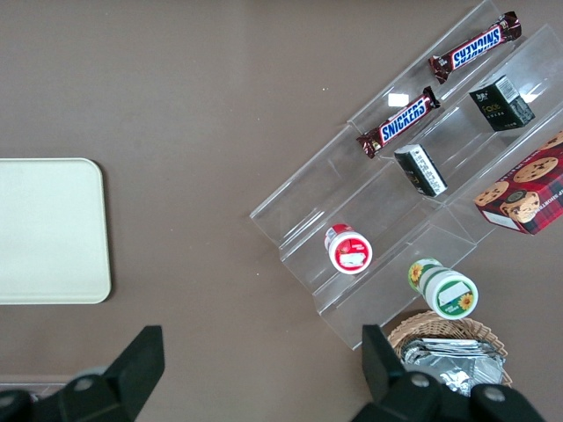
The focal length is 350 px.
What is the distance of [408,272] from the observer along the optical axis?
484 mm

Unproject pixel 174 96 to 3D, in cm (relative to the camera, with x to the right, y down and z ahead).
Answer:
(-18.4, -18.5, 57.5)

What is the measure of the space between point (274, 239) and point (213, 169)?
15.9cm

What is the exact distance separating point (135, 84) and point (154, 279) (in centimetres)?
33.2

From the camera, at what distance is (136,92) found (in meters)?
0.58

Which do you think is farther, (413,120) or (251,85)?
(251,85)

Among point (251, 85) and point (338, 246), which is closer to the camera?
point (338, 246)

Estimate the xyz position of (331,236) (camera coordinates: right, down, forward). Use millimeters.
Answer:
(59, 38, 465)

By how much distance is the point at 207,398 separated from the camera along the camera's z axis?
0.66 meters

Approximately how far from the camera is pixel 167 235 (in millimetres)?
610

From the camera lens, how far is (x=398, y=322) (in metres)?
0.63

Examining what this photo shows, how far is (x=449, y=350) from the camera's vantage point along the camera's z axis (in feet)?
1.89

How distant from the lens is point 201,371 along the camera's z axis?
647 mm

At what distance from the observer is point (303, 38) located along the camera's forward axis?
0.56 metres

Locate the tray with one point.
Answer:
(51,230)

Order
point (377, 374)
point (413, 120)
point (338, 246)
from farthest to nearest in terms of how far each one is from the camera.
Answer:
point (413, 120) → point (338, 246) → point (377, 374)

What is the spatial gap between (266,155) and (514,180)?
0.35 metres

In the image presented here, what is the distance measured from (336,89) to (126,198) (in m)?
0.40
